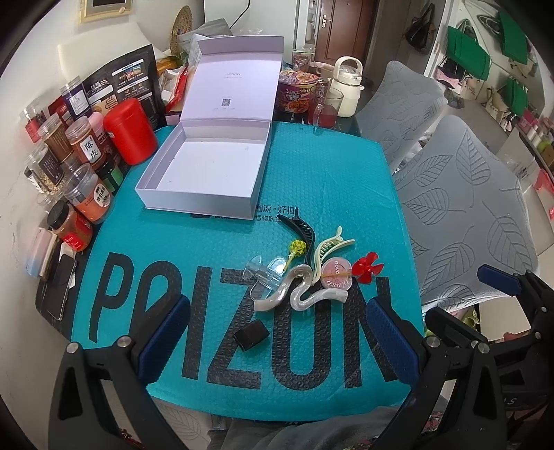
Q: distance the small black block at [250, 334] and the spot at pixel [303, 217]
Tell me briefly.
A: Close to 21.1 centimeters.
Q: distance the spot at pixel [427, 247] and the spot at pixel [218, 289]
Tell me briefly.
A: Close to 44.8 centimeters.
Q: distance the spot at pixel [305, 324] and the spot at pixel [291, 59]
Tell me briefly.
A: Close to 95.5 centimeters.
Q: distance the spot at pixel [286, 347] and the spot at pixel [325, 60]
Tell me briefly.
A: Close to 413.7 centimeters.
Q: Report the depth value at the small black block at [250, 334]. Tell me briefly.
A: 23.4 centimeters or so.
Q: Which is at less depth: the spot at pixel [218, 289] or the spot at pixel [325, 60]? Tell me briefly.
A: Closer: the spot at pixel [218, 289]
